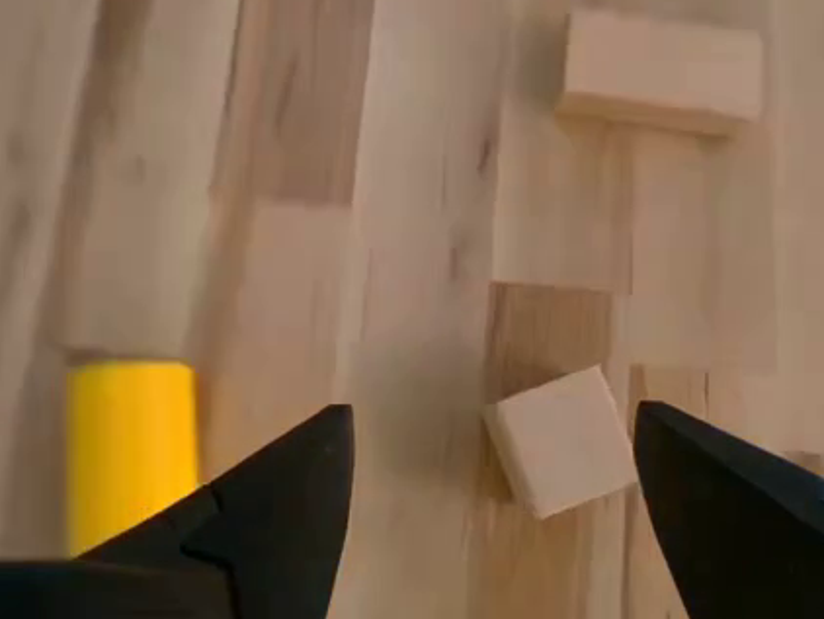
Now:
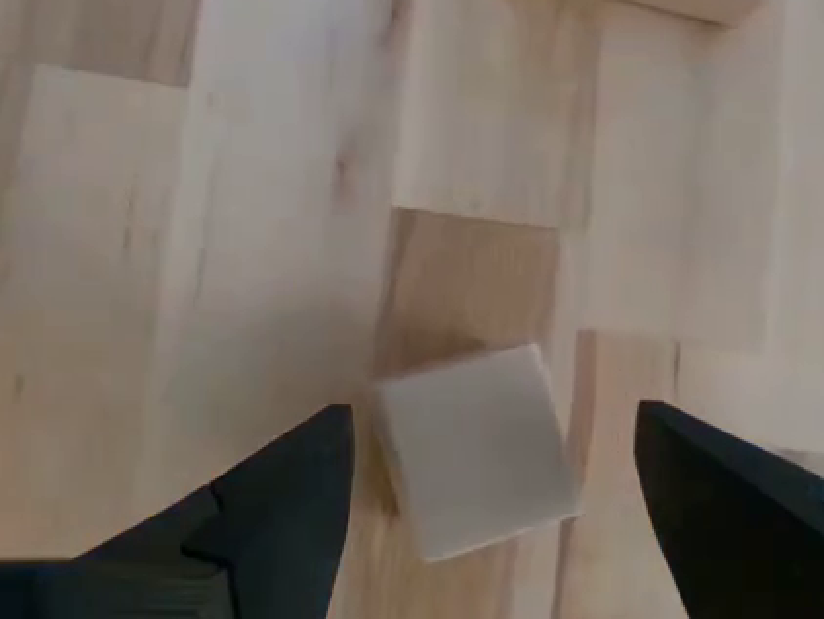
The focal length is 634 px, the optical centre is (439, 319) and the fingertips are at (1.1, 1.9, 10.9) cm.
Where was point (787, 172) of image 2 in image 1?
[784, 242]
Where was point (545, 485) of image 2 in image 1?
[612, 466]
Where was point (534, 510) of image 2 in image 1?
[606, 482]
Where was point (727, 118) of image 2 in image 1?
[733, 206]
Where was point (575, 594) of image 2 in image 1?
[641, 542]
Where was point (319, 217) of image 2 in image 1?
[441, 290]
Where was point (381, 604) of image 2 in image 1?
[495, 562]
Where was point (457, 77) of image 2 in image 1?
[532, 189]
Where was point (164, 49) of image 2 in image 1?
[337, 180]
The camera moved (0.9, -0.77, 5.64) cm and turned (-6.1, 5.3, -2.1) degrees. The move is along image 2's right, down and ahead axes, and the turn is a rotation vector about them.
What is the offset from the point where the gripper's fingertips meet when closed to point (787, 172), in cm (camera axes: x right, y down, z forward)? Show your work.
Same point in image 1: (784, 242)
Lens distortion: small
Without the rotation = (784, 242) rotated by (6.1, -5.3, 2.1) degrees = (720, 189)
Disparity in x = 720 − 787 = -67 px
Pixels from centre = 720 − 439 = 281 px
Depth = (focal length × move right − pixels from centre × move ahead) ÷ disparity = (634 × 0.9 − 281 × 5.64) ÷ (-67) = (570.6 − 1584.84) ÷ (-67) = -1014.24 ÷ (-67) = 15.1 cm
Right of the camera = (x − centre x) × depth ÷ focal length = (787 − 439) × 15.1 ÷ 634 = 8.3 cm
Down from the camera = (y − centre y) × depth ÷ focal length = (172 − 319) × 15.1 ÷ 634 = -3.5 cm
Offset = (right, down, depth) − fingertips = (8.3, -3.5, 15.1) − (1.1, 1.9, 10.9) = (7.2, -5.4, 4.2) cm
Between the fingers? no
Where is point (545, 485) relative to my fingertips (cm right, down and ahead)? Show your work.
Same point in image 1: (612, 466)
Lens distortion: small
Without the rotation = (612, 466) rotated by (6.1, -5.3, 2.1) degrees = (544, 399)
Disparity in y = 399 − 485 = -86 px
Pixels from centre = 399 − 319 = 80 px
Depth = (focal length × move down − pixels from centre × move ahead) ÷ disparity = (634 × (-0.77) − 80 × 5.64) ÷ (-86) = (-488.18 − 451.2) ÷ (-86) = -939.38 ÷ (-86) = 10.9 cm
Right of the camera = (x − centre x) × depth ÷ focal length = (545 − 439) × 10.9 ÷ 634 = 1.8 cm
Down from the camera = (y − centre y) × depth ÷ focal length = (485 − 319) × 10.9 ÷ 634 = 2.9 cm
Offset = (right, down, depth) − fingertips = (1.8, 2.9, 10.9) − (1.1, 1.9, 10.9) = (0.7, 1.0, 0.0) cm
Between the fingers? yes
